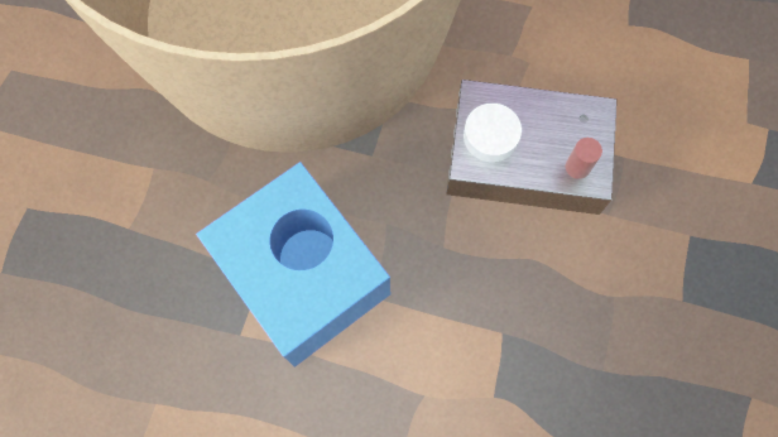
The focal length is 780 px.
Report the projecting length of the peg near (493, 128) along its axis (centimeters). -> about 1.1 cm
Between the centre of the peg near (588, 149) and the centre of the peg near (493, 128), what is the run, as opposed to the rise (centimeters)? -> about 5.2 cm
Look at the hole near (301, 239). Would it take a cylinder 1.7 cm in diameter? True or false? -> true
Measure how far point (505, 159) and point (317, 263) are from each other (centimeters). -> about 12.3 cm
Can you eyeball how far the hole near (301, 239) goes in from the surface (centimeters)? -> about 4.1 cm
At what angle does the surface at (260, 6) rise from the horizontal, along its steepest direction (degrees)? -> about 0 deg
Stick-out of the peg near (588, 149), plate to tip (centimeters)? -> about 2.6 cm
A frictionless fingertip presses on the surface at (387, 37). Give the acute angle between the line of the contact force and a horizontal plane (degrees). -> about 4 deg
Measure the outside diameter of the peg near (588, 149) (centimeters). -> about 1.5 cm
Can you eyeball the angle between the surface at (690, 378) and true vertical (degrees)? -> about 90 deg
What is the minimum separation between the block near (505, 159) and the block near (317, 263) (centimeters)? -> about 6.3 cm
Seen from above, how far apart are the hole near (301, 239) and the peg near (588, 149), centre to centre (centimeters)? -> about 16.0 cm
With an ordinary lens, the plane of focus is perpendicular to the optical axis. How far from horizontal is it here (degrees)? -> about 17 deg
